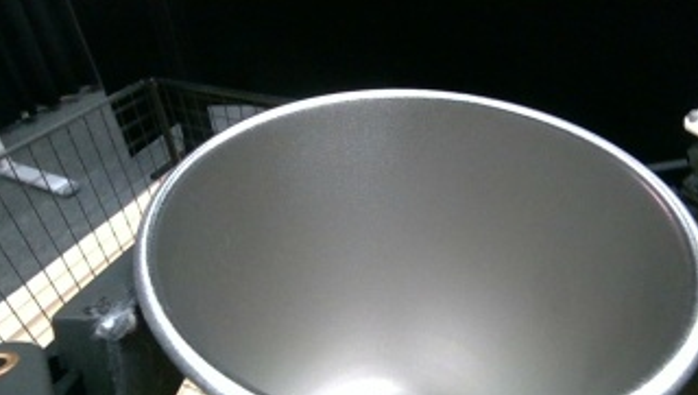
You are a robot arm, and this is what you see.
Input: How far is point (16,94) from me, looking through this camera?
(A) 7.03 metres
(B) 3.86 metres
(C) 2.11 metres
(D) 1.16 metres
Output: (C)
Input: Checking: how far is point (5,75) from my camera right now?
(A) 3.16 metres
(B) 4.85 metres
(C) 2.06 metres
Output: (C)
Input: For this image, is the camera closer to point (9,121) or not, when compared with point (44,304)?
(A) No
(B) Yes
Output: (A)
Input: Estimate the distance between the camera and point (5,101).
(A) 2.08 metres
(B) 1.23 metres
(C) 0.73 metres
Output: (A)
Input: Estimate the distance between the camera and point (77,55).
(A) 4.60 metres
(B) 1.12 metres
(C) 2.27 metres
(D) 0.55 metres
Output: (C)
Input: Length of the straight line joining point (5,101) and point (16,94)?
(A) 0.06 metres
(B) 0.10 metres
Output: (A)
Input: Can you estimate how far point (44,304) is from point (9,121)?
(A) 2.17 metres
(B) 4.21 metres
Output: (A)
